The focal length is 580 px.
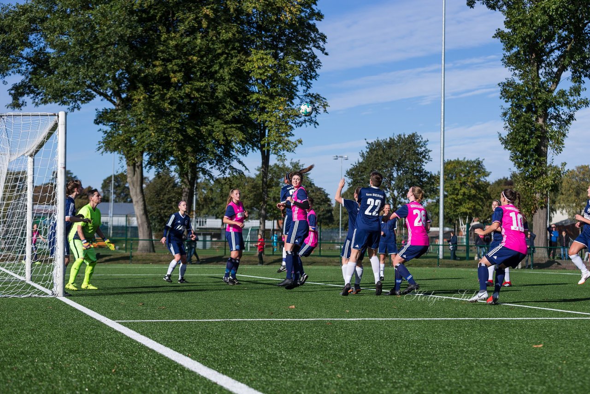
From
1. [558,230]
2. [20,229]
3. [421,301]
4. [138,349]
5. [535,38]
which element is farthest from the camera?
[558,230]

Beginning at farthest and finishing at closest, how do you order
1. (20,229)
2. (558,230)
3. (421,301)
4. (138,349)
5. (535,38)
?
(558,230) > (535,38) > (20,229) > (421,301) > (138,349)

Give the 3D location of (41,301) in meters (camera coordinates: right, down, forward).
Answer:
(-3.90, 1.61, 8.89)

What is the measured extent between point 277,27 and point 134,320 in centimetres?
2471

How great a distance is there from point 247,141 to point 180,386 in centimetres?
2592

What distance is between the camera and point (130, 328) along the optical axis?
6.24 metres

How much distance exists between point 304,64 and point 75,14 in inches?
458

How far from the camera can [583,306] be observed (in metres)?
9.22

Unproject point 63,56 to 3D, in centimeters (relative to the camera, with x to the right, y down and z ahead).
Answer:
(-1077, -651, 2689)

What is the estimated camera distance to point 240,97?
2892 centimetres

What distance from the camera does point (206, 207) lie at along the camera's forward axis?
77.6m

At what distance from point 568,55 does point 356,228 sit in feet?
69.7

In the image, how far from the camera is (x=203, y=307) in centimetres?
830

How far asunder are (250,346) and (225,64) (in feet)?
80.5

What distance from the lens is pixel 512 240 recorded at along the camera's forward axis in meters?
8.77

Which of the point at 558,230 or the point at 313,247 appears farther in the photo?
the point at 558,230

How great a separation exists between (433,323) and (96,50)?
955 inches

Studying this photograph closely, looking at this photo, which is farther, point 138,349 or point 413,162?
point 413,162

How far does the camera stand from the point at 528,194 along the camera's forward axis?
27219 millimetres

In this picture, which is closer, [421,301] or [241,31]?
[421,301]

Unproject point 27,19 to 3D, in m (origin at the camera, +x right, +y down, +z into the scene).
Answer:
(-13.26, -8.80, 28.70)

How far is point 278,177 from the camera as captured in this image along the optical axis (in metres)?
67.2

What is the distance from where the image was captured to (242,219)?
41.4ft
